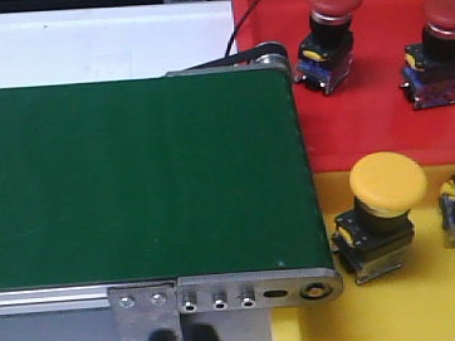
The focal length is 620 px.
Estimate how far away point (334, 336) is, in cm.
34.8
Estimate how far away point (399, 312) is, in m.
0.353
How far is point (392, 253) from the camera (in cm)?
35.0
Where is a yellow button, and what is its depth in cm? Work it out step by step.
Pixel: (389, 180)
Edges: (350, 182), (426, 182)
Size in the image = 426 - 350 = 76 px
Physical size ≈ 3.7 cm
Distance = focal length * physical size / size in the image = 620 * 3.7 / 76 = 30.2 cm
